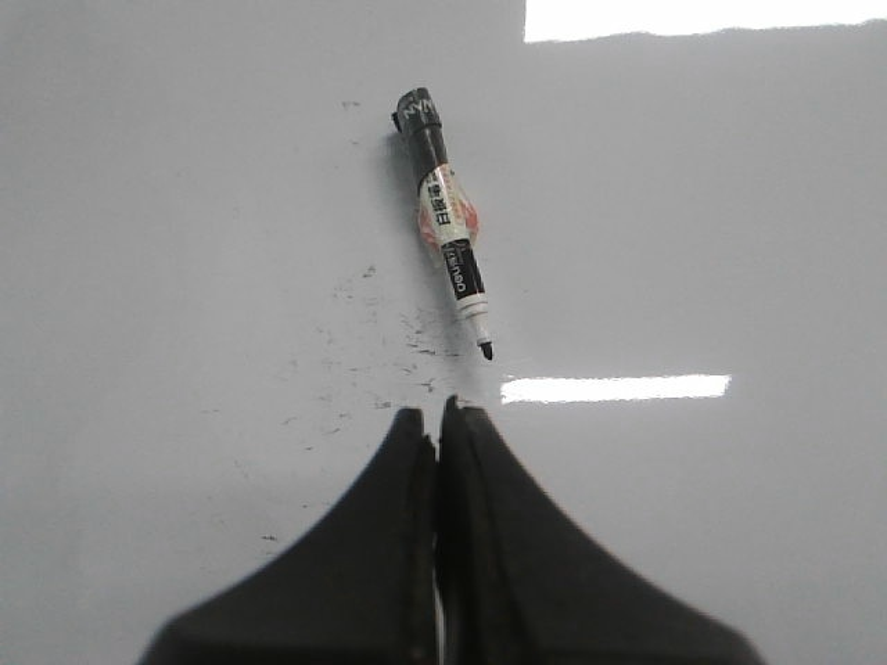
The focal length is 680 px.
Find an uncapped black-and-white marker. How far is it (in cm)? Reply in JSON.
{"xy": [446, 230], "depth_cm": 32.3}
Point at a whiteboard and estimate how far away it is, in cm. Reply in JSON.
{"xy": [167, 209], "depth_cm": 35.6}
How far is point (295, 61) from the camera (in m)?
0.369
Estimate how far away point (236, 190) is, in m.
0.357
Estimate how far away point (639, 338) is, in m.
0.336
